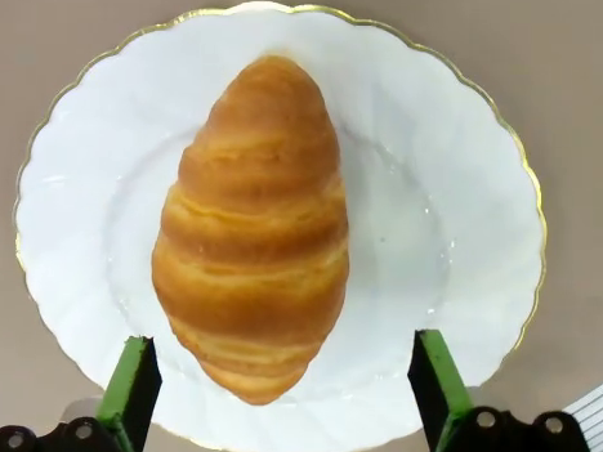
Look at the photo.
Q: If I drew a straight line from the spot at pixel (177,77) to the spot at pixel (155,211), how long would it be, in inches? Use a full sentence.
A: From the spot at pixel (177,77) to the spot at pixel (155,211) it is 2.2 inches.
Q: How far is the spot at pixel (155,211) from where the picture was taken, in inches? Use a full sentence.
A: Looking through the camera, the spot at pixel (155,211) is about 6.8 inches away.
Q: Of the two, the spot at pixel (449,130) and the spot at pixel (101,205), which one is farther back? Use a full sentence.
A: Between the spot at pixel (101,205) and the spot at pixel (449,130), the one that lies farther from the camera is the spot at pixel (101,205).
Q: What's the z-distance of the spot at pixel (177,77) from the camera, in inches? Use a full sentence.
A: The spot at pixel (177,77) is at a depth of 5.6 inches.
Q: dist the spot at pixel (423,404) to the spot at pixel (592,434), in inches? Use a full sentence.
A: A string stretched from the spot at pixel (423,404) to the spot at pixel (592,434) would measure 20.7 inches.
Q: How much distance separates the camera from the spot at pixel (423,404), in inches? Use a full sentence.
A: The depth of the spot at pixel (423,404) is 4.8 inches.
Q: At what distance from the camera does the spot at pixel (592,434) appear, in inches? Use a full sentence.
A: By my estimate, the spot at pixel (592,434) is 18.4 inches from the camera.
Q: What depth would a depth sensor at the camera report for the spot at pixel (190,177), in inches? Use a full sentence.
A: In camera coordinates, the spot at pixel (190,177) has a depth of 5.5 inches.
